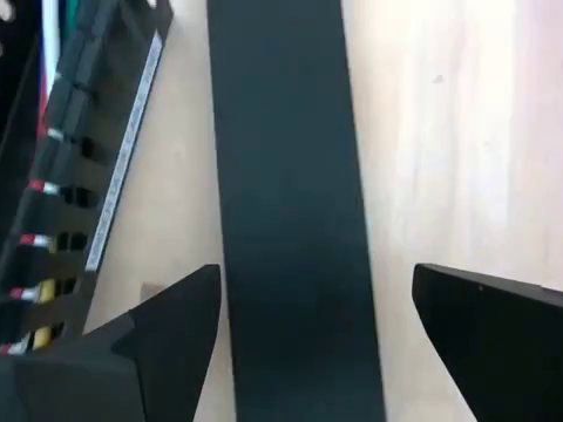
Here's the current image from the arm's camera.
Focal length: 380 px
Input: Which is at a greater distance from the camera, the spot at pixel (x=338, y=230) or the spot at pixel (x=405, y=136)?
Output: the spot at pixel (x=405, y=136)
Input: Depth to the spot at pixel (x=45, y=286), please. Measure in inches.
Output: Its depth is about 4.2 in.
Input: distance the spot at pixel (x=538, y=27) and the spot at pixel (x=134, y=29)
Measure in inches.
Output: Approximately 6.0 in.
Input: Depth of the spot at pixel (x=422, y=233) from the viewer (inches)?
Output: Around 5.5 in.
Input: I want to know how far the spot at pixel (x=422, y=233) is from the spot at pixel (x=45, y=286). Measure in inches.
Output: Close to 4.9 in.
